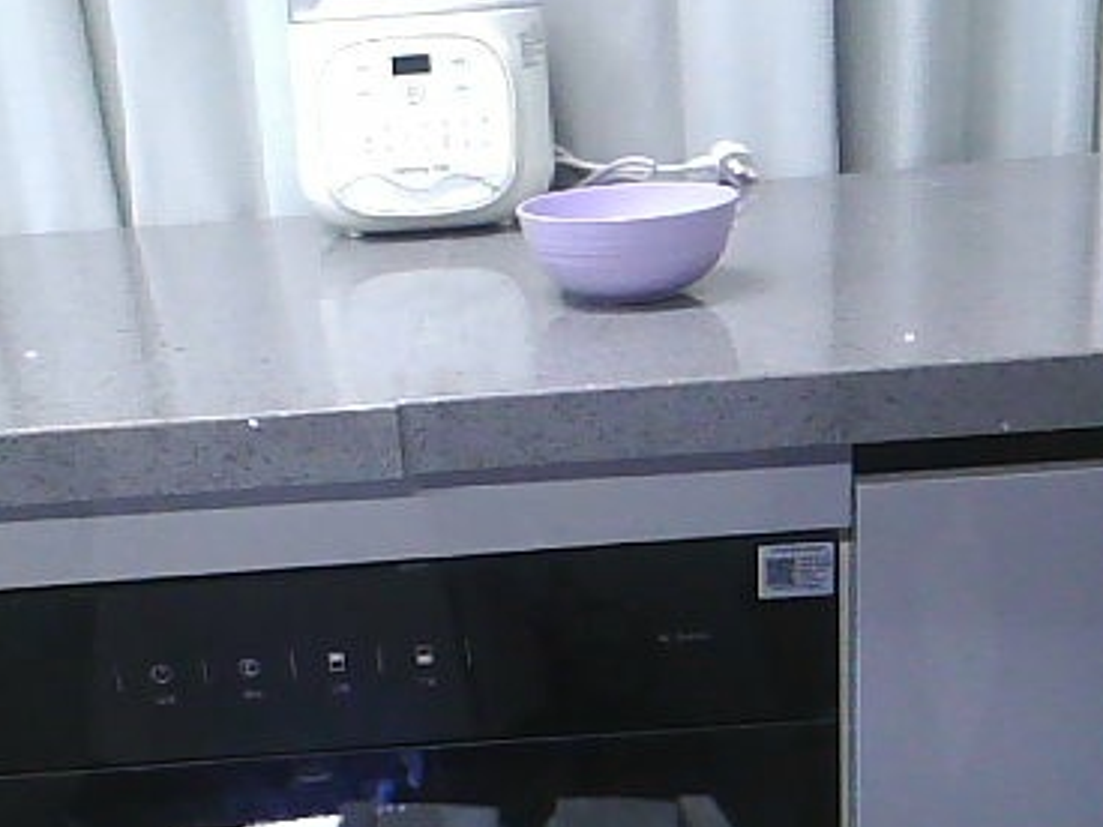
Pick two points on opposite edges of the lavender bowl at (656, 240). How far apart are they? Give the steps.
True size: about 11.3 cm
Opposite edges: (535, 250), (726, 235)
Size in the image = sqrt((726 - 535)^2 + (250 - 235)^2) = 192 px
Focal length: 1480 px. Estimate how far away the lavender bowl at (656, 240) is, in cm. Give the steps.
Depth = focal length * true size / size in the image = 1480 * 11.3 / 192 = 87.1 cm
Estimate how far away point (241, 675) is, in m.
0.807
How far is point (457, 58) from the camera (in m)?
1.117
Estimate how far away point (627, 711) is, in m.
0.811
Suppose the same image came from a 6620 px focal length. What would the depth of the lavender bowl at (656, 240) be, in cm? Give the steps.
Depth = focal length * true size / size in the image = 6620 * 11.3 / 192 = 389.6 cm
